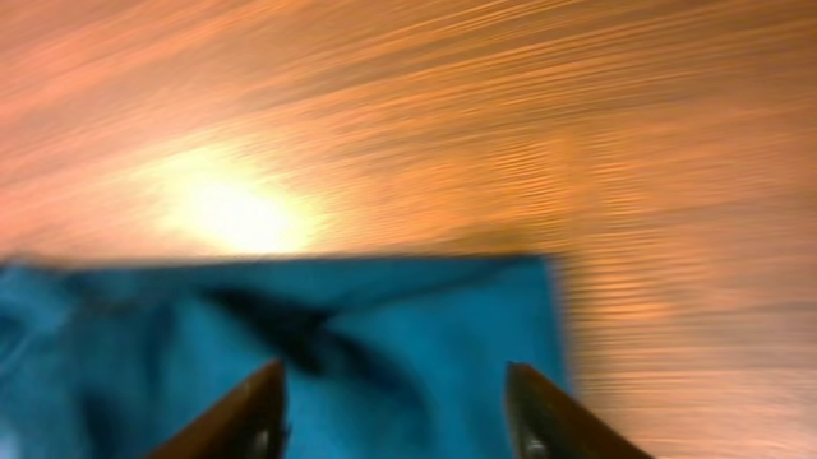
does the blue fabric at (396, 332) fall within 0.3 meters of gripper tips Answer: yep
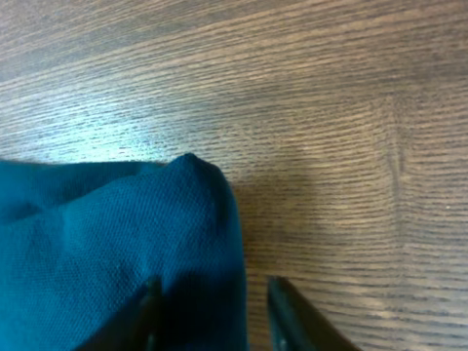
does the blue fabric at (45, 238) fall within 0.19 meters of gripper tips Answer: yep
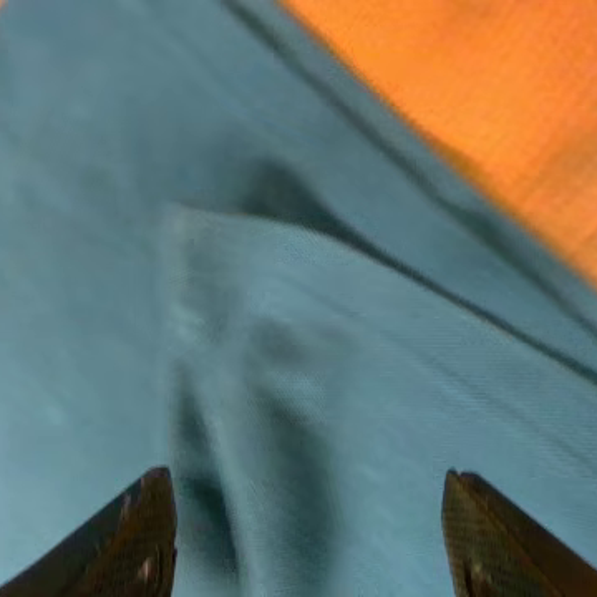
does the blue fabric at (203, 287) fall within 0.04 meters of gripper tips Answer: nope
